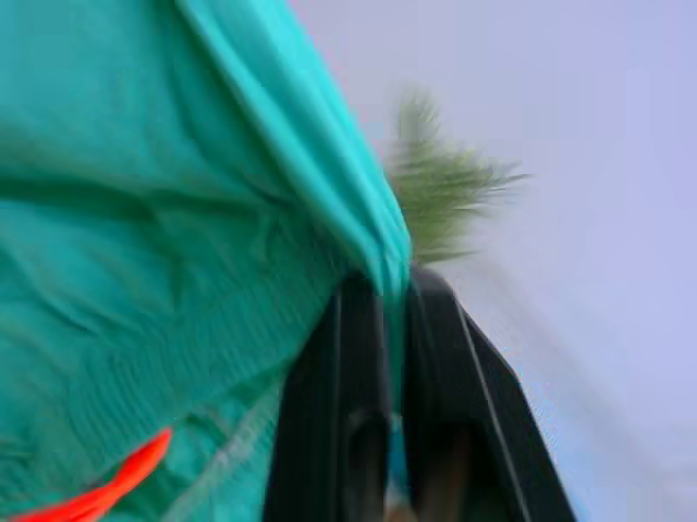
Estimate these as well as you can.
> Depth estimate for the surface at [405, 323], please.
The surface at [405, 323] sits about 7.4 centimeters away.
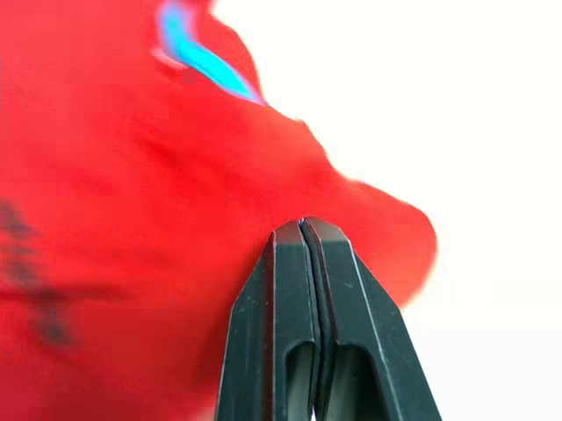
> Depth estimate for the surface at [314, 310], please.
The surface at [314, 310] sits about 6.2 centimeters away.
